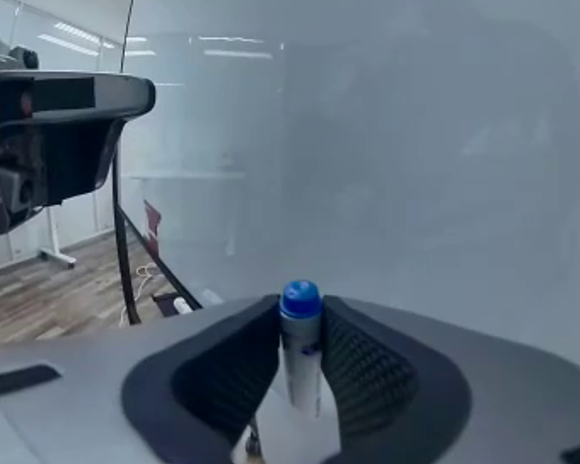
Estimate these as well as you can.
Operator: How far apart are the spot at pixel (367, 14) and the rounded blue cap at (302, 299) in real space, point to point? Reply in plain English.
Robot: Close to 15.3 cm.
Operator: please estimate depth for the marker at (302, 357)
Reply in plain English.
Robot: The marker at (302, 357) sits about 11.5 cm away.
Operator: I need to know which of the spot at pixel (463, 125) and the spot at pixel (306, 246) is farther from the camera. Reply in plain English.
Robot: The spot at pixel (306, 246) is more distant.
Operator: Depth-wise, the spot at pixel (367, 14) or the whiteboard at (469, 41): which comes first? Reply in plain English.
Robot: Looks like the whiteboard at (469, 41).
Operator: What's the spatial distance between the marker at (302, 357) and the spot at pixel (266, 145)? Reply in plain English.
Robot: The distance is about 14.9 cm.
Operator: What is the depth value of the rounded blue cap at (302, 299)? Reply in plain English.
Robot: That's 10.6 cm.
